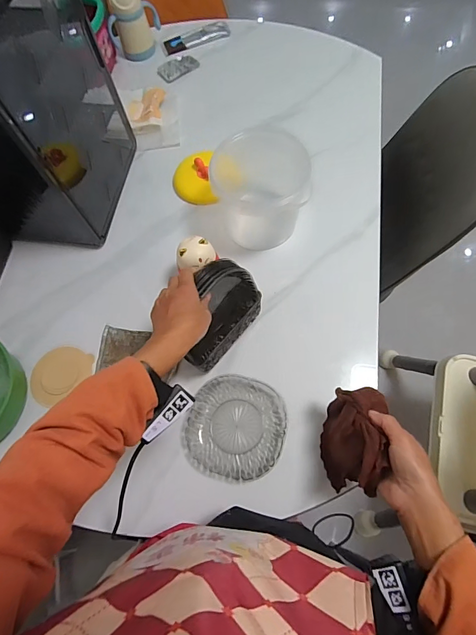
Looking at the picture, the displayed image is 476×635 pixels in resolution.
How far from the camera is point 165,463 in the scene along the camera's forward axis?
554mm

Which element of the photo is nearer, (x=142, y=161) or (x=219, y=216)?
(x=219, y=216)

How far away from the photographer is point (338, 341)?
0.619m

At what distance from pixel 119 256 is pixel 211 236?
0.190m

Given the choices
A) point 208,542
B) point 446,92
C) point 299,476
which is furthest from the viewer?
point 446,92

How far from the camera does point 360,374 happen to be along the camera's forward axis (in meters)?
0.592

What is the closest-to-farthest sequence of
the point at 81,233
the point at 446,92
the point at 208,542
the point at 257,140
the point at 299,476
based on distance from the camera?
1. the point at 208,542
2. the point at 299,476
3. the point at 257,140
4. the point at 81,233
5. the point at 446,92

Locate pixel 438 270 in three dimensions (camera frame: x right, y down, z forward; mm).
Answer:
(971, -227, 1768)

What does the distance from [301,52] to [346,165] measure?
378 millimetres

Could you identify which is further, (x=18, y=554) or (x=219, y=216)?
(x=219, y=216)

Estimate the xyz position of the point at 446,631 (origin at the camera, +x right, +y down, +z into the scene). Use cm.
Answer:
(17.8, 26.7, 31.0)

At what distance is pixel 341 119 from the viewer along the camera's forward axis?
2.749 feet

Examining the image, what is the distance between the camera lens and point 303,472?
1.783 ft

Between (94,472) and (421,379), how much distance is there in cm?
124.6

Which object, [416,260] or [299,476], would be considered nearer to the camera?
[299,476]

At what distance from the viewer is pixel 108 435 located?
0.335m

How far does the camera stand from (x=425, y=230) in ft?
2.595

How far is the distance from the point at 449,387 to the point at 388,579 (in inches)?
27.40

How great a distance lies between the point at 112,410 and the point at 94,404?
0.055 feet

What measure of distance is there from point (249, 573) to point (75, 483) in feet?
0.524

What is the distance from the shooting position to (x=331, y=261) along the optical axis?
0.671 m

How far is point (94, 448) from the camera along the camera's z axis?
325 mm

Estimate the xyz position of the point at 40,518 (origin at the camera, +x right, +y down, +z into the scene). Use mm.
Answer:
(-152, 154, 280)
